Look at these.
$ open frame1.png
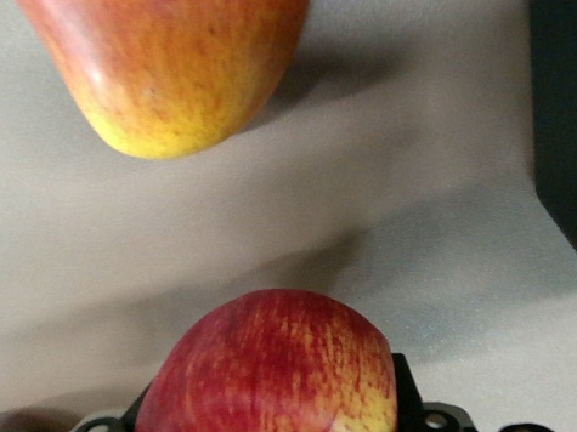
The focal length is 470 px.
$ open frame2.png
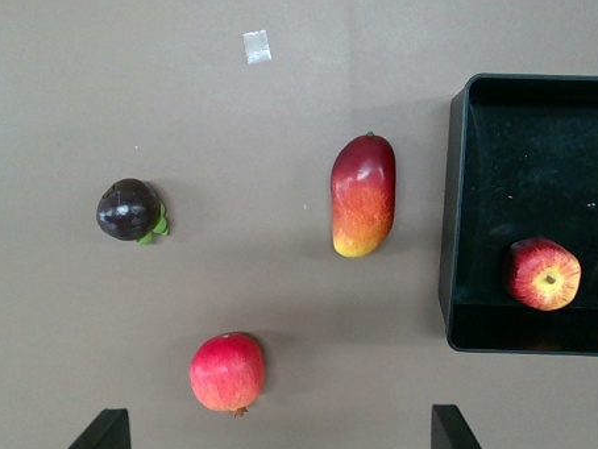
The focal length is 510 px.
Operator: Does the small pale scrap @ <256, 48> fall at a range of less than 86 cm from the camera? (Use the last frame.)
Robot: yes
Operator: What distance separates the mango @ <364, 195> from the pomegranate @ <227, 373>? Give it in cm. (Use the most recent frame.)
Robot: 22.4 cm
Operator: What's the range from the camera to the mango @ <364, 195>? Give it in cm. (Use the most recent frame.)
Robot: 47.4 cm
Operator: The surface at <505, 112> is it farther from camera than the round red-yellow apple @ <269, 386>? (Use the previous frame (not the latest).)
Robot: yes
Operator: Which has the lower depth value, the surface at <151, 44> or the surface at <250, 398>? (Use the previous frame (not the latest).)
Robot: the surface at <151, 44>
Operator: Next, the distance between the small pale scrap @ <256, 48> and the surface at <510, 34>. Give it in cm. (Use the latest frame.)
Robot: 25.0 cm
